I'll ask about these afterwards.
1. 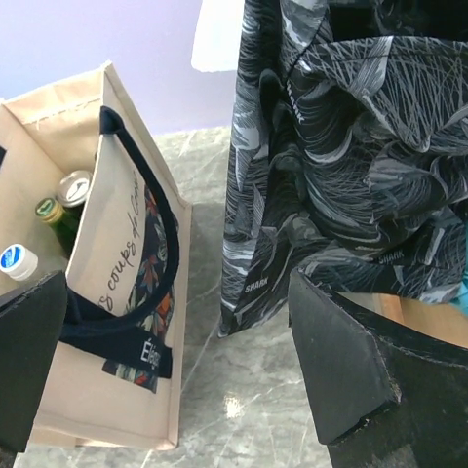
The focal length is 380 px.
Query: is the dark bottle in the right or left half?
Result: left
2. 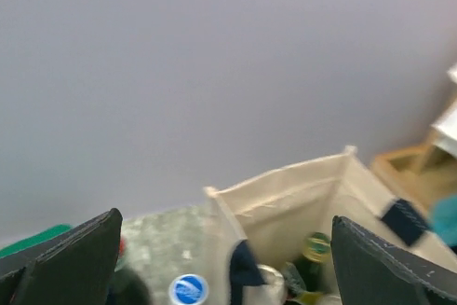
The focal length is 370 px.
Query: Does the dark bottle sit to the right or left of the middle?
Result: right
